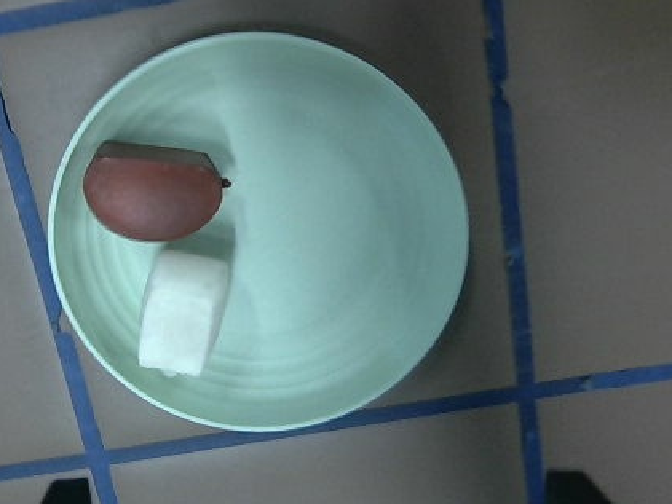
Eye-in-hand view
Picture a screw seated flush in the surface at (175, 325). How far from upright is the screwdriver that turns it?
3 deg
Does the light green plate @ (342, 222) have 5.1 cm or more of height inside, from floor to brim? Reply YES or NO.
NO
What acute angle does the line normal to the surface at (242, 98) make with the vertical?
5 deg
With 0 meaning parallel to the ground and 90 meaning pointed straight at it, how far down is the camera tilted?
68 deg
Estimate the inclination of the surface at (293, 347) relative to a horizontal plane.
17 deg
